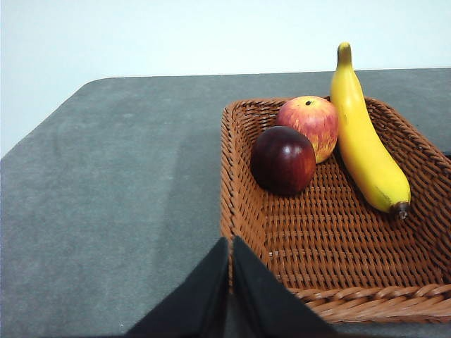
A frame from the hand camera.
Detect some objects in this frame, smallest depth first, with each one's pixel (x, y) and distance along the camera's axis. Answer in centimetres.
- brown wicker basket: [349, 260], 25.4 cm
- yellow banana: [382, 182], 28.3 cm
- dark red plum: [283, 161], 29.3 cm

